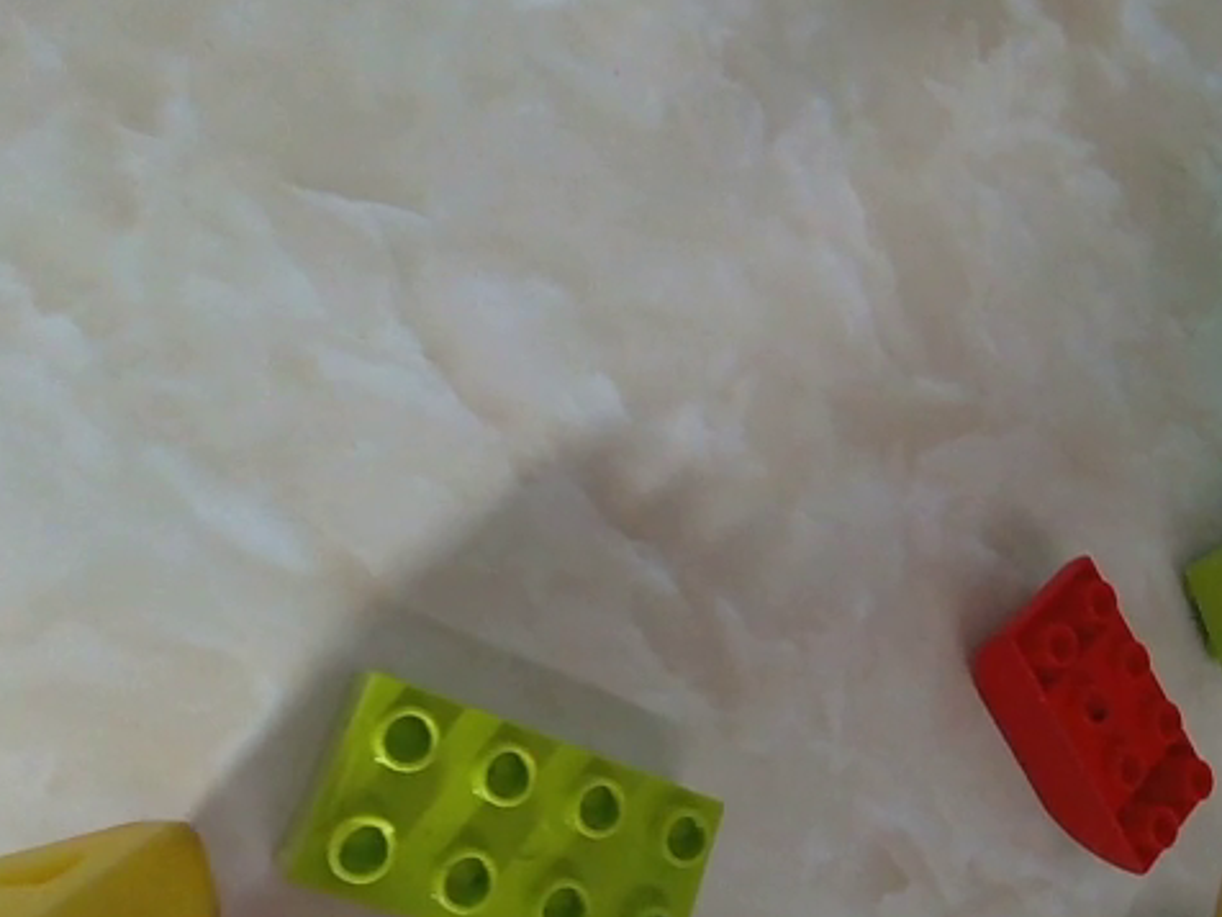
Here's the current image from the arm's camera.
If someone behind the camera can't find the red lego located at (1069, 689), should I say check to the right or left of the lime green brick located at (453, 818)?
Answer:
right
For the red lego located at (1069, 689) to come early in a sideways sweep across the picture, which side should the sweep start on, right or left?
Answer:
right
